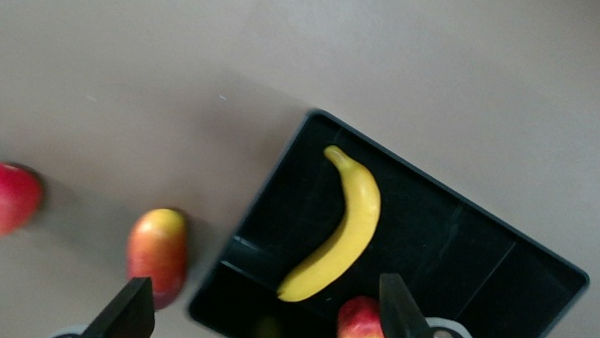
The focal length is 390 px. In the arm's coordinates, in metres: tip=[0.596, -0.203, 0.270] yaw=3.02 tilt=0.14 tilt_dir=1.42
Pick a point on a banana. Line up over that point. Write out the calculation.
Banana: pixel (326, 263)
Spot straight below the gripper: (284, 137)
Error right in the image ≈ 0.044 m
Error up in the image ≈ -0.135 m
Image right, in the arm's axes = (cos(yaw), sin(yaw)) = (cos(3.02), sin(3.02)) = (-0.993, 0.121)
Image up, in the arm's axes = (-sin(yaw), cos(yaw)) = (-0.121, -0.993)
Move = error right × image right + error up × image up = 0.044 × (-0.993, 0.121) + (-0.135) × (-0.121, -0.993) = (-0.027, 0.139) m
New position = tip + move = (0.596, -0.203) + (-0.027, 0.139) = (0.569, -0.064) m
Length of the move = √((-0.027)² + 0.139²) = 0.142 m
Lined up already (within 0.02 m)? 0.142 ≥ 0.02, so no
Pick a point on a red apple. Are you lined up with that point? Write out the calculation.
Red apple: pixel (6, 191)
Spot straight below the gripper: (284, 137)
Error right in the image ≈ -0.288 m
Error up in the image ≈ -0.038 m
Image right, in the arm's axes = (cos(yaw), sin(yaw)) = (cos(3.02), sin(3.02)) = (-0.993, 0.121)
Image up, in the arm's axes = (-sin(yaw), cos(yaw)) = (-0.121, -0.993)
Move = error right × image right + error up × image up = -0.288 × (-0.993, 0.121) + (-0.038) × (-0.121, -0.993) = (0.291, 0.003) m
New position = tip + move = (0.596, -0.203) + (0.291, 0.003) = (0.887, -0.200) m
Length of the move = √(0.291² + 0.003²) = 0.291 m
Lined up (within 0.02 m)? 0.291 ≥ 0.02, so no
